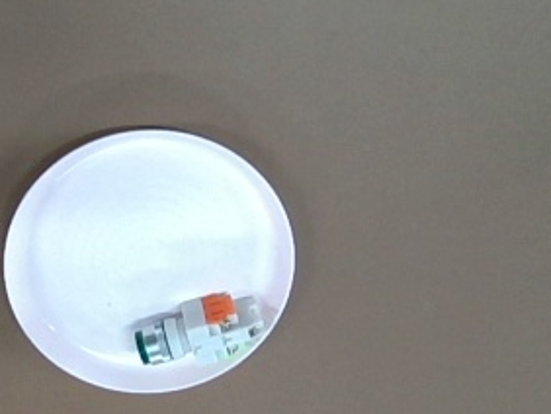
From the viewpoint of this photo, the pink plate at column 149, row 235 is 47.8 cm away.
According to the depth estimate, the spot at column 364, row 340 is 54.4 cm from the camera.
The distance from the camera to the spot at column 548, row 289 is 55.8 cm.
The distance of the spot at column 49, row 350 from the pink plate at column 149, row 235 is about 10.3 cm.
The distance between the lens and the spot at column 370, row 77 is 47.6 cm.
